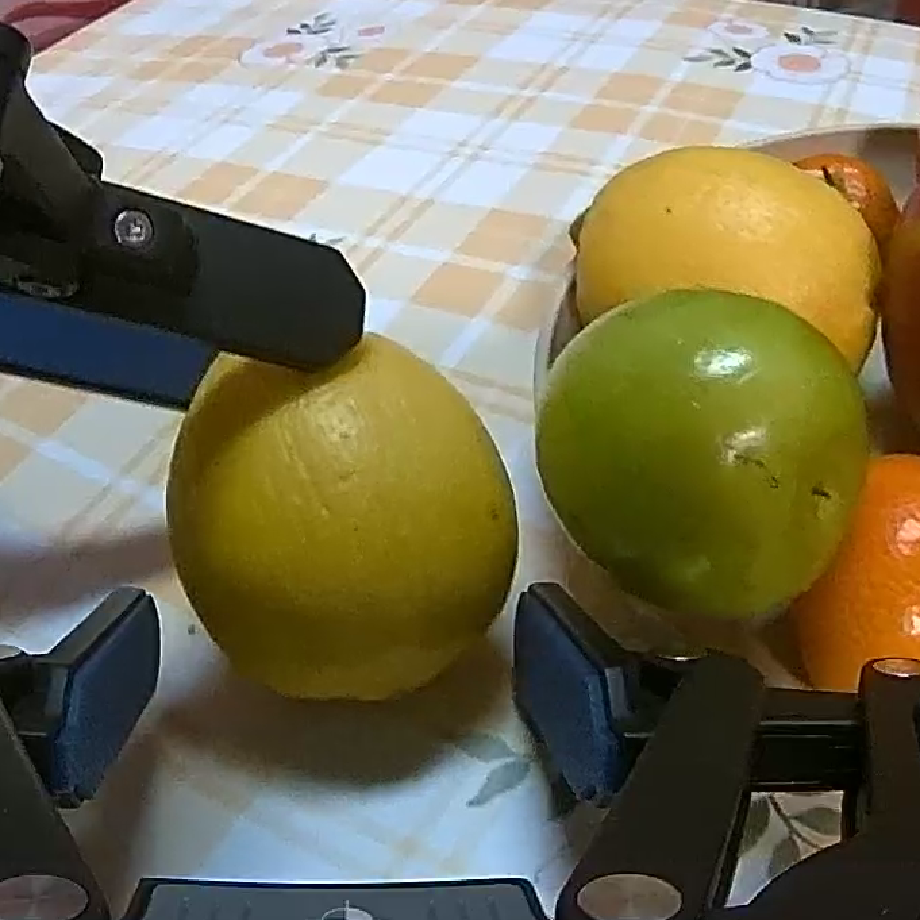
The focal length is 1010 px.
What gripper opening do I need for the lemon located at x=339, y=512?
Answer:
4.8 centimetres
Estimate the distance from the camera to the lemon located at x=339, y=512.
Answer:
12.5 centimetres
